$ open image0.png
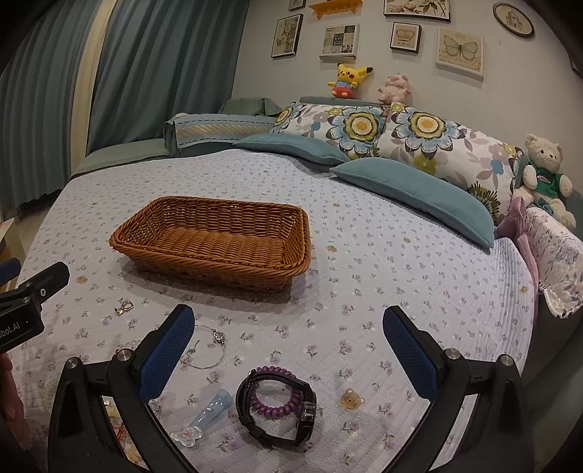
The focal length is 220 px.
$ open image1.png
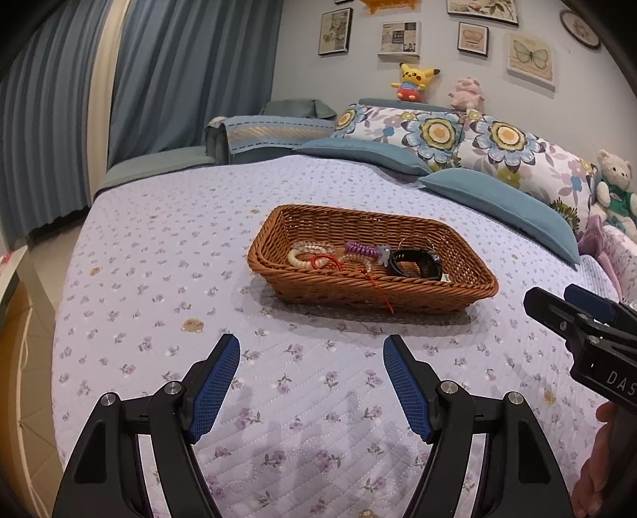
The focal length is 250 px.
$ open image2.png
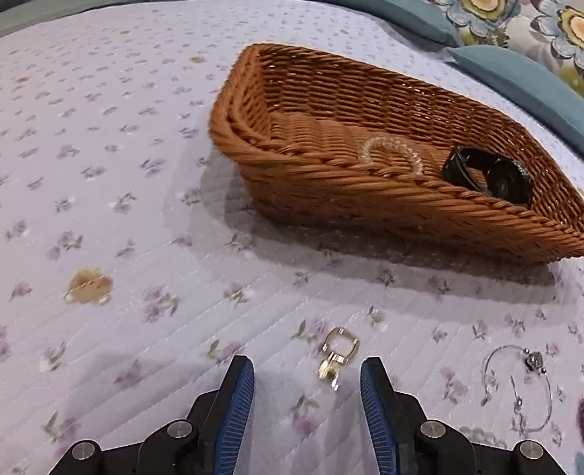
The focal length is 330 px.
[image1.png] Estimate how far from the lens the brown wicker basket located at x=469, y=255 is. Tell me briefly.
11 inches, roughly.

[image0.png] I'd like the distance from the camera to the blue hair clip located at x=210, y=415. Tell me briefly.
Around 5 inches.

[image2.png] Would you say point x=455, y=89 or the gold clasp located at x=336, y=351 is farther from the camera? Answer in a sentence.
Point x=455, y=89 is further.

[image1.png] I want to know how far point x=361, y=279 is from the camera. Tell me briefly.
Looks like 9 inches.

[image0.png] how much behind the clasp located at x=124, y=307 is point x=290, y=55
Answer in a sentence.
It's 46 inches farther away.

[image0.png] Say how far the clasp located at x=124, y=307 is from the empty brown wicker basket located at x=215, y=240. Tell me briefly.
Straight line: 8 inches.

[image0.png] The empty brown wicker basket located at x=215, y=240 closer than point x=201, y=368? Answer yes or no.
No

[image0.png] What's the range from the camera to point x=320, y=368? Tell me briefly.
Somewhere near 8 inches.

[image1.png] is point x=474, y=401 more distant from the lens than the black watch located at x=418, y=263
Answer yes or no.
No

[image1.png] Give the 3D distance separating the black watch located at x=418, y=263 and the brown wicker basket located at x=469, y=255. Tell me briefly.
Roughly 3 inches.

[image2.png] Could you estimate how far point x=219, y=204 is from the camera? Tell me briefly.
Estimated at 7 inches.

